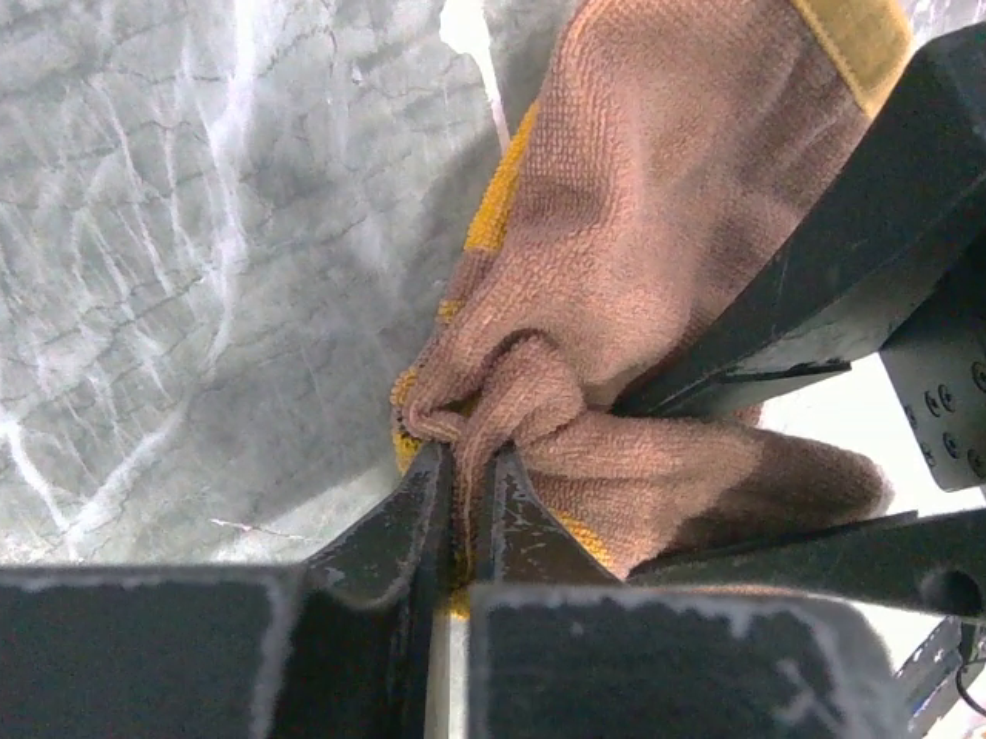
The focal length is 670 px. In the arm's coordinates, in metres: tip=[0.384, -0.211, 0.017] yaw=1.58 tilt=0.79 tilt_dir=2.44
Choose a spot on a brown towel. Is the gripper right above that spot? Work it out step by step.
Brown towel: at (655, 200)
Where the gripper would land: (447, 430)
Offset right in the picture ~ 0.038 m
Offset up in the picture ~ 0.054 m
Picture right, in the arm's axes = (cos(yaw), sin(yaw)) = (cos(1.58), sin(1.58)) = (-0.009, 1.000)
Picture up, in the arm's axes = (-sin(yaw), cos(yaw)) = (-1.000, -0.009)
Move = offset right * picture right + offset up * picture up = 0.038 * (-0.009, 1.000) + 0.054 * (-1.000, -0.009) = (-0.054, 0.038) m
New position = tip + move = (0.384, -0.211) + (-0.054, 0.038) = (0.330, -0.173) m
Length of the move = sqrt((-0.054)**2 + 0.038**2) = 0.066 m
Lined up (within 0.02 m)? 0.066 >= 0.02, so no
